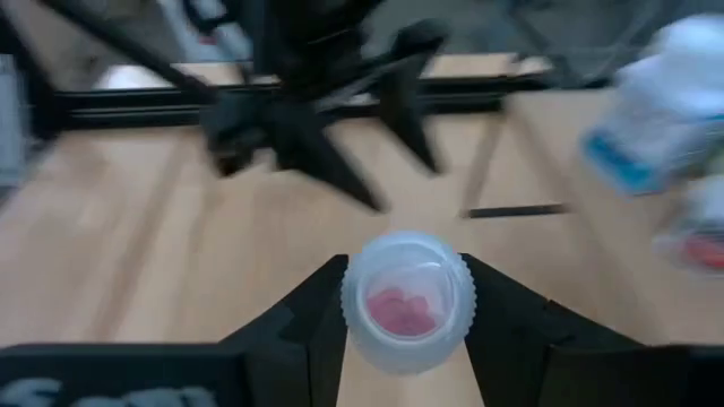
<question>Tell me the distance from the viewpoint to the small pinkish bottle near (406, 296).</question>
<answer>85 mm</answer>
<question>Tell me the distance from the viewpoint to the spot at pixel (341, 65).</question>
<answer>219 mm</answer>
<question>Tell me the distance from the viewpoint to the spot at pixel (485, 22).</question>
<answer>2638 mm</answer>
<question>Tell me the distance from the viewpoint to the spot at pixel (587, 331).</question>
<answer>61 mm</answer>
